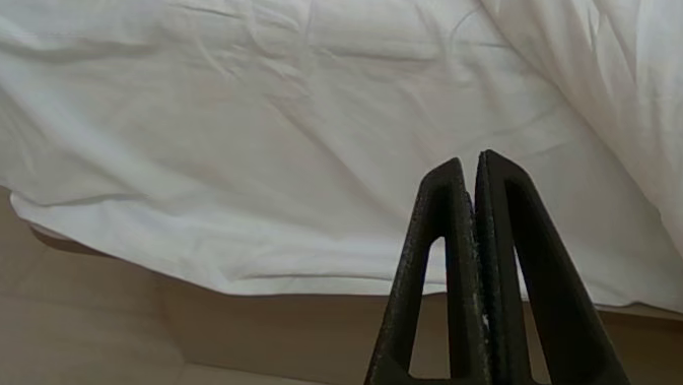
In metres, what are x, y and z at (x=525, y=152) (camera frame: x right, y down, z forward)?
(0.136, -0.029, 0.481)

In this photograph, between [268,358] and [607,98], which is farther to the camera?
[268,358]

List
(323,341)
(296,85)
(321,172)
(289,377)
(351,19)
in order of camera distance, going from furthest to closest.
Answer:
(289,377)
(323,341)
(321,172)
(296,85)
(351,19)

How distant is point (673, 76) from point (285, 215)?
346 mm

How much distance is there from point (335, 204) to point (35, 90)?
263 mm

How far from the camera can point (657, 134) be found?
372mm

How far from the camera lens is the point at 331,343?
790 mm

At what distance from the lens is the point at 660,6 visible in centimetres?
36.3

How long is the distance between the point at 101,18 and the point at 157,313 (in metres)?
0.527

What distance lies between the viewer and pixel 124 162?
23.78 inches

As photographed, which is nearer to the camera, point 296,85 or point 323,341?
point 296,85

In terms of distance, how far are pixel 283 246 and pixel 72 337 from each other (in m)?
0.490

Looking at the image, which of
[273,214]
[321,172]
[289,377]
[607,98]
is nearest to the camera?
[607,98]

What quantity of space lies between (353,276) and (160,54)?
0.778 feet

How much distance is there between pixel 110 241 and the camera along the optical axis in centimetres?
62.3

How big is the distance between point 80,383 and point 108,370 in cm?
3.5

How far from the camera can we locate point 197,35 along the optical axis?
0.510 metres

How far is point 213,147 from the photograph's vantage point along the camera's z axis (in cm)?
57.2

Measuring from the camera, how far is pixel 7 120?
601mm

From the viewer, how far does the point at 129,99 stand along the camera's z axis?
56.5 cm

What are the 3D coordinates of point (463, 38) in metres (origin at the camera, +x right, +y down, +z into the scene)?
(0.084, -0.106, 0.455)

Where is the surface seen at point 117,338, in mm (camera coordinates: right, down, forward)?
(-301, 199, 930)

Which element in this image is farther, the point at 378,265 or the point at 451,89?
the point at 378,265
